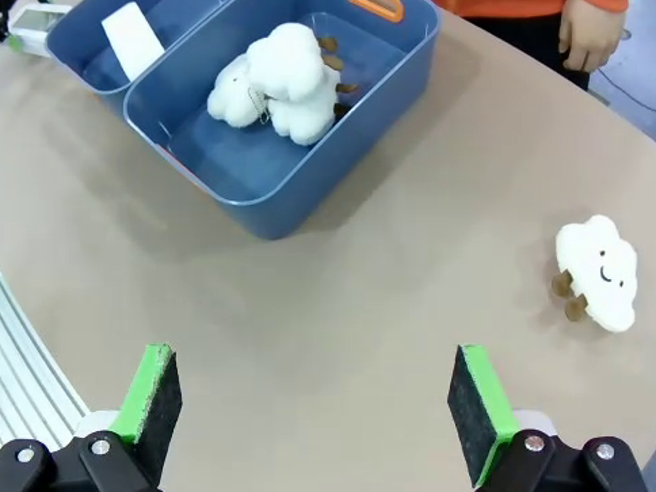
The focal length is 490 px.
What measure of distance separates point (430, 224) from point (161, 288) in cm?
26.3

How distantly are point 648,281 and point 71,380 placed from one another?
572 mm

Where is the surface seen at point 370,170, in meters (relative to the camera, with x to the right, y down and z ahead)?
(0.042, -0.074, 0.474)

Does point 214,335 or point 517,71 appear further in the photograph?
point 517,71

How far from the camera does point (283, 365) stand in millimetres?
417

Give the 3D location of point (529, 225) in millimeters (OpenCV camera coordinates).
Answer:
(189, -18, 435)

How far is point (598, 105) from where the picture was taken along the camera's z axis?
472 mm

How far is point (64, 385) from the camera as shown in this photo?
0.584 meters

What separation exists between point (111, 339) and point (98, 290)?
5.6 centimetres

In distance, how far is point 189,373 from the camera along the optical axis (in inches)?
16.65

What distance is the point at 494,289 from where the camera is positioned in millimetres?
418

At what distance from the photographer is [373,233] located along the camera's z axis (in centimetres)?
45.0

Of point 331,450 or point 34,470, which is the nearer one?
point 34,470

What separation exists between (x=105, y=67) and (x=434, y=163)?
0.438 m

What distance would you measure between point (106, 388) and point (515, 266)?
400 millimetres

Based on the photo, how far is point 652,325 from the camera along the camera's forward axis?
1.259 ft

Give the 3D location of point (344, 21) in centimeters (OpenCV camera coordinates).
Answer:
(2.3, -26.5, 53.7)

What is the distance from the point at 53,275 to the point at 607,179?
0.594m

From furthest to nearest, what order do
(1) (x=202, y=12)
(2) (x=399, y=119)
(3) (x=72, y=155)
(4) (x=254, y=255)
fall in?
(1) (x=202, y=12) > (3) (x=72, y=155) > (2) (x=399, y=119) > (4) (x=254, y=255)

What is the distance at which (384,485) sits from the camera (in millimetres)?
370

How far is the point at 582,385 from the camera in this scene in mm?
377

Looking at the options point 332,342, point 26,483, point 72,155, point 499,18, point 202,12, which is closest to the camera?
point 26,483
